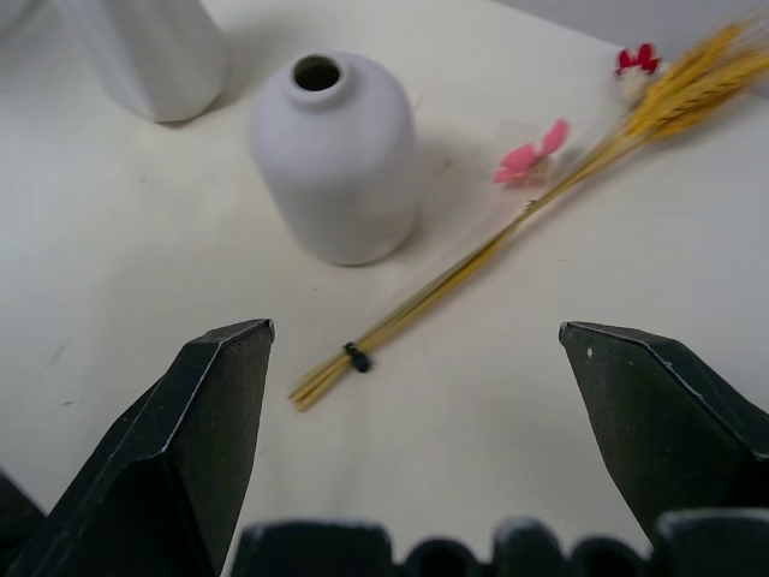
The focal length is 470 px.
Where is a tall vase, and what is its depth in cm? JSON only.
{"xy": [332, 123], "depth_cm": 17.8}
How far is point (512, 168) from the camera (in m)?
0.261
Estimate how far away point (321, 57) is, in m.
0.182
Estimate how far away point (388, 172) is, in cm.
19.6
